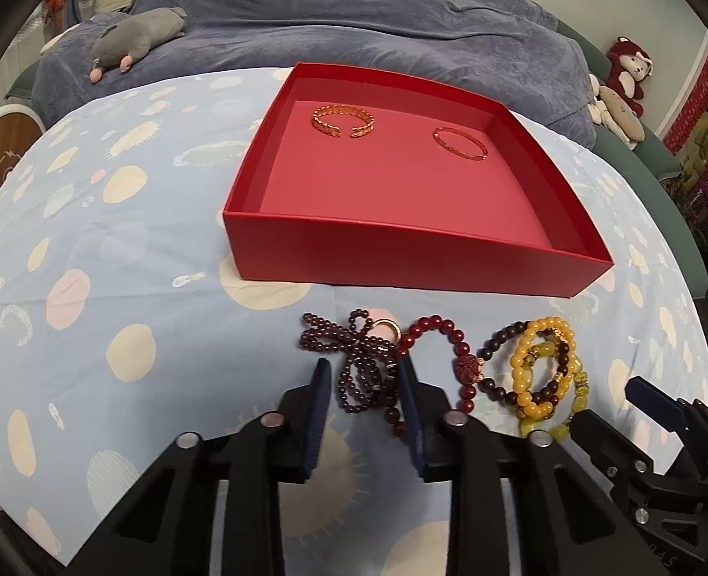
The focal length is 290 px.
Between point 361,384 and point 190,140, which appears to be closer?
point 361,384

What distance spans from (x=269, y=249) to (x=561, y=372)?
176 millimetres

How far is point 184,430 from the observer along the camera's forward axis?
0.345 feet

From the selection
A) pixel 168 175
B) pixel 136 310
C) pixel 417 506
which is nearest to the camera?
pixel 417 506

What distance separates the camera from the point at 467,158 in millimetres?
251

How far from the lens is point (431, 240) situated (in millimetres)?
123

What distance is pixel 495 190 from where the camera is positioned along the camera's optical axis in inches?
9.08

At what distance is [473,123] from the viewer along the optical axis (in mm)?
287

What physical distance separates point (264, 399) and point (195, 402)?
0.114 feet

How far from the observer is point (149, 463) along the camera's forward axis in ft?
0.30

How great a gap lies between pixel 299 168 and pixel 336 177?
2.9cm

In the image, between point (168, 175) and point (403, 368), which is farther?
point (168, 175)

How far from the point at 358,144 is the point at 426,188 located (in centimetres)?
7.3

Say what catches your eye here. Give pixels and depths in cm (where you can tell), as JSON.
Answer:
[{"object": "gold cuff bangle", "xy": [343, 121]}, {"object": "spotted blue cloth", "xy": [128, 276], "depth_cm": 13.7}, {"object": "thin red bangle", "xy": [459, 144]}, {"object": "red box", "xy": [409, 262], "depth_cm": 13.9}, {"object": "dark purple bead strand", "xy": [362, 365]}, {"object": "dark red bead bracelet", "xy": [437, 361]}]

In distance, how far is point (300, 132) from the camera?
228 mm

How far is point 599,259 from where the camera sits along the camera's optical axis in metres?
0.15

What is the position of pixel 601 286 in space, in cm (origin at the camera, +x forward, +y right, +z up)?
(19.8, 23.4, 0.2)

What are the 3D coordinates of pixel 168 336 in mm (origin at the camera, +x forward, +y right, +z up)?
(126, -96, -25)
